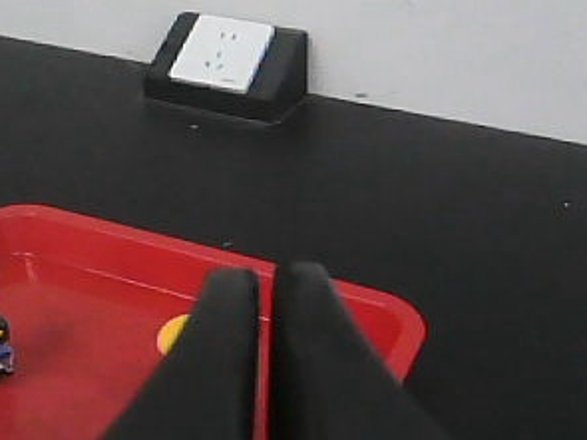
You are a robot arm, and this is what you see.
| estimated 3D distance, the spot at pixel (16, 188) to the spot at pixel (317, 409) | 0.771 meters |
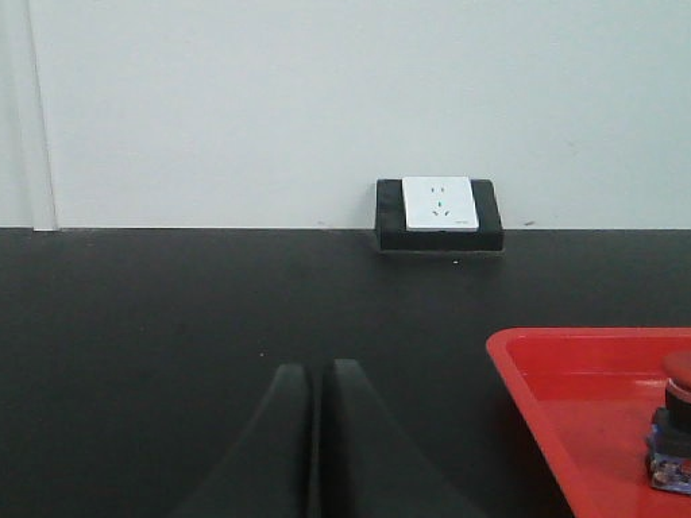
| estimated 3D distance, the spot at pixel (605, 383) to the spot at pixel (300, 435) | 0.473 meters |
